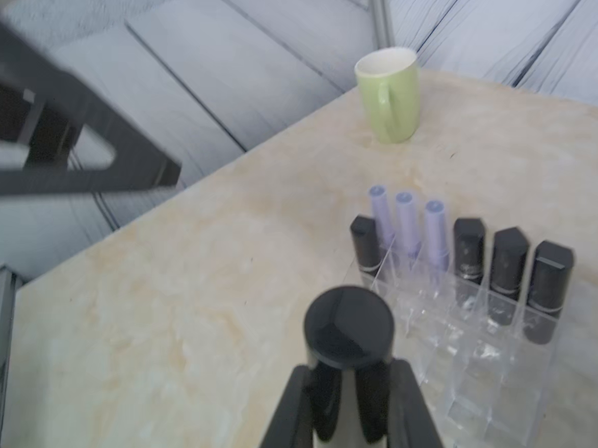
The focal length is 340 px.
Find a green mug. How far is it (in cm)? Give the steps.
Location: (385, 99)
Opposite edges: (384, 49), (393, 142)
Size in pixels = √((393 - 384)² + (142 - 49)²) = 93 px
Real size ≈ 11.8 cm
Depth = focal length · real size / size in pixels = 340 · 11.8 / 93 = 43.1 cm
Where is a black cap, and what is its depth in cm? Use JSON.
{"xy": [511, 245], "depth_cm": 20.5}
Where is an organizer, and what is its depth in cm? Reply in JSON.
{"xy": [481, 366], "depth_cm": 24.3}
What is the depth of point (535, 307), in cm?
21.7
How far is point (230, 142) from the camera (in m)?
0.584
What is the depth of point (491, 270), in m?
0.230
